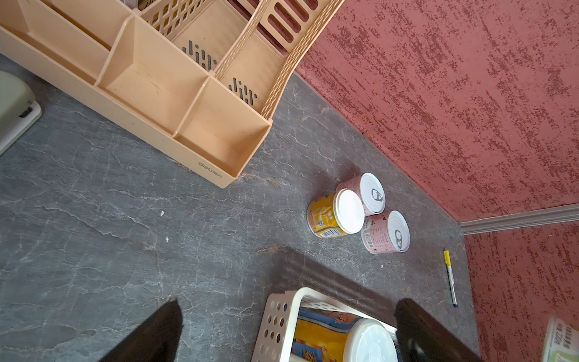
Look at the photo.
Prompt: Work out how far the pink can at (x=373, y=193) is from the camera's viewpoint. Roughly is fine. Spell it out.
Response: Forty-three centimetres.

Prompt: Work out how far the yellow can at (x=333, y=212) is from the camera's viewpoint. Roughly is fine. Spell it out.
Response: Thirty-four centimetres.

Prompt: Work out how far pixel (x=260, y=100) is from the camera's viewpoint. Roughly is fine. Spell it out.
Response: Forty centimetres.

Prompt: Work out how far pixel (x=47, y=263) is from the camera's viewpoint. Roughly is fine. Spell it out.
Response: Twenty centimetres.

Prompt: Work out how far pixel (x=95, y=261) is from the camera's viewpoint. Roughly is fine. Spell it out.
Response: Twenty-two centimetres.

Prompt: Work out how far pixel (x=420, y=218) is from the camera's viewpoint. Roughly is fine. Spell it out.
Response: Sixty-four centimetres.

